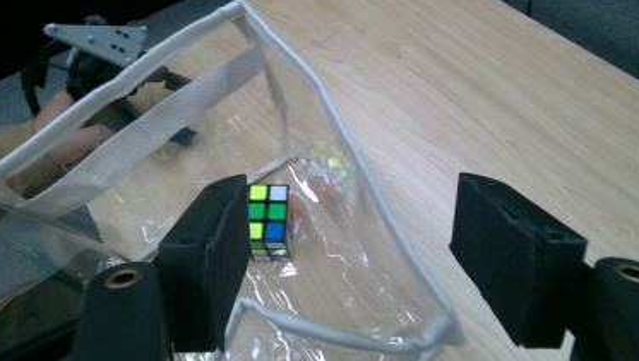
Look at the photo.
Okay, the spot at pixel 165,195 versus the spot at pixel 156,300: which one's closer to the camera? -> The spot at pixel 156,300.
For this photo, is the spot at pixel 391,17 or the spot at pixel 300,358 closer to the camera? -> The spot at pixel 300,358.
Now determine: the spot at pixel 180,295 or the spot at pixel 62,100, which is farther from the camera? -> The spot at pixel 62,100.
